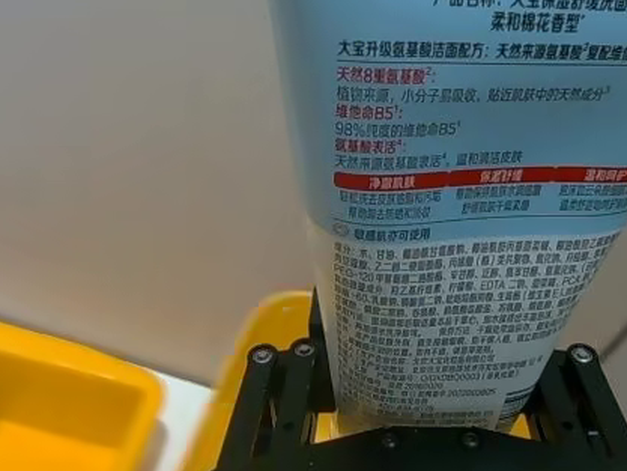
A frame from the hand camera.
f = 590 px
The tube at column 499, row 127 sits 8 cm from the camera.
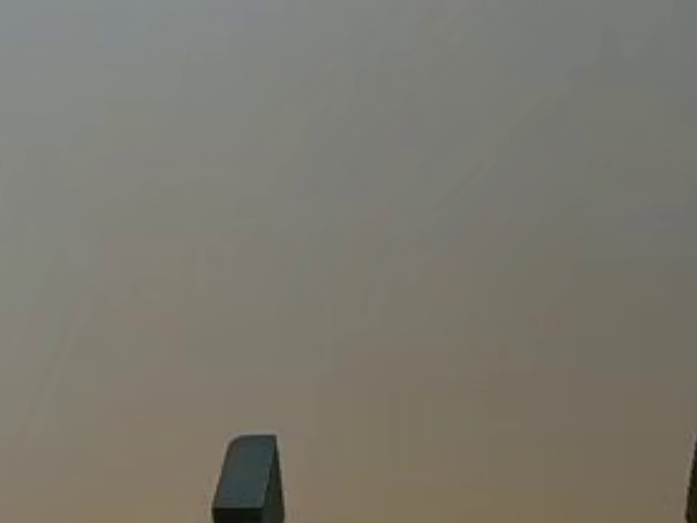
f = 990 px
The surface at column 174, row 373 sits 43 cm from the camera.
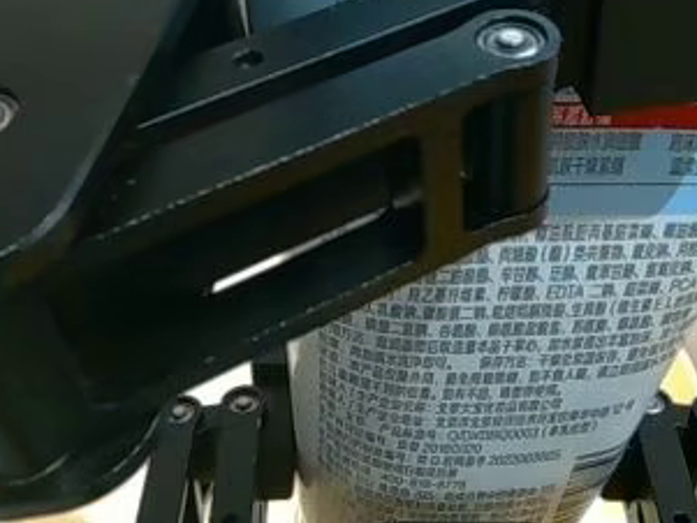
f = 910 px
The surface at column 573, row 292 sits 10 cm from the camera.
